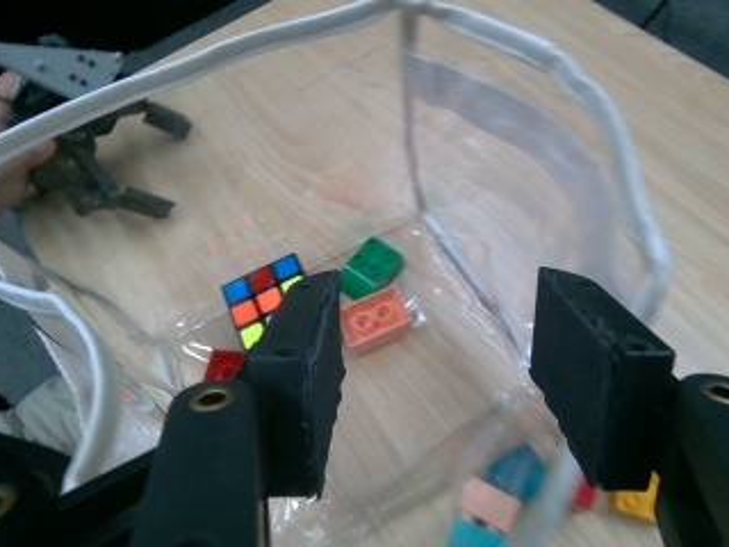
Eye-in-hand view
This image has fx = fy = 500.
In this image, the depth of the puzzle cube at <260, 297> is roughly 33.4cm.
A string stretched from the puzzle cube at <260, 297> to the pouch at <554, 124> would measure 20.9cm.
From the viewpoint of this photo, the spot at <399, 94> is 48.6cm away.
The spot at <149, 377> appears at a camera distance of 38.5cm.
